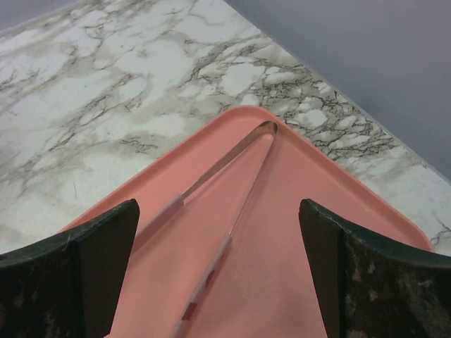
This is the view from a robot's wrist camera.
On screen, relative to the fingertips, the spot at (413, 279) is lower.
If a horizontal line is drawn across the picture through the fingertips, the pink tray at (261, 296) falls below it.
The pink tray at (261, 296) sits 9.8 cm from the gripper's fingertips.
